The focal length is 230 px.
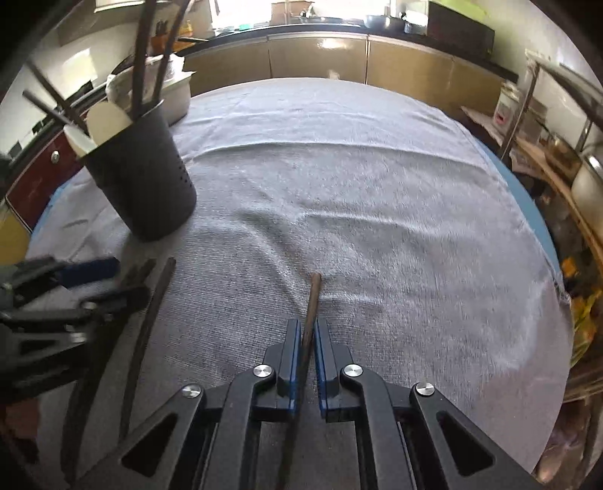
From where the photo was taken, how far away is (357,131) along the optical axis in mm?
250

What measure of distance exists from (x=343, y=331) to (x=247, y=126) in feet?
0.95

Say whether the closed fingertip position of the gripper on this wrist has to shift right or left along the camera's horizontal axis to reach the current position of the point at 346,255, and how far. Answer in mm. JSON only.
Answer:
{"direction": "right", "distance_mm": 26}

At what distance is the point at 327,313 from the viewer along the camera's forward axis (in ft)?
0.44

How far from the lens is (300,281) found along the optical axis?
14.6 cm

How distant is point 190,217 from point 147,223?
0.131ft

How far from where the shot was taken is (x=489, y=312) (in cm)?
12.4

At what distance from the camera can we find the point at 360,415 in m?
0.06

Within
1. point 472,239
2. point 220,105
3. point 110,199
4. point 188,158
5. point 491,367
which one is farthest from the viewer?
point 220,105

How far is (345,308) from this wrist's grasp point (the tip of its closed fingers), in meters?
0.03

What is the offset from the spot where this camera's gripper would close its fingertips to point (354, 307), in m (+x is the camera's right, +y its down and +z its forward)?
(0.029, -0.012, 0.005)

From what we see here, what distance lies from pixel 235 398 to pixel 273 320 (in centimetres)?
7.3

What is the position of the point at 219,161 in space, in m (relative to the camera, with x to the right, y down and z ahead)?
(-0.094, -0.115, 0.226)

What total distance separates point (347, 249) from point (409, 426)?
0.389ft

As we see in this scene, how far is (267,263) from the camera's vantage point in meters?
0.15

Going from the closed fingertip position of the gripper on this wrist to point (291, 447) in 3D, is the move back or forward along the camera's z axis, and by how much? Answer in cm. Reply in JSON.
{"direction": "back", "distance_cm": 3.5}

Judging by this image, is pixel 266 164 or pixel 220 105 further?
pixel 220 105

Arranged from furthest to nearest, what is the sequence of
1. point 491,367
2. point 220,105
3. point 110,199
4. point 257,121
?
point 220,105
point 257,121
point 110,199
point 491,367

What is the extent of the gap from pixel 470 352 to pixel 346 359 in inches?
3.63

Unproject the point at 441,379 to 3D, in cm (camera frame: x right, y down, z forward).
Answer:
(8.0, 6.7, 10.7)

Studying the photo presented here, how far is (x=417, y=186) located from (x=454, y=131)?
0.21 m

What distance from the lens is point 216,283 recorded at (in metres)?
0.15

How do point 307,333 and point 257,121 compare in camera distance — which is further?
point 257,121

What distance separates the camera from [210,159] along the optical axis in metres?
0.23

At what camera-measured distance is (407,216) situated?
171 millimetres

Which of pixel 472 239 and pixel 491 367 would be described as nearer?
pixel 491 367

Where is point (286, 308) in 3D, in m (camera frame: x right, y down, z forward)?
(-0.011, 0.026, 0.137)
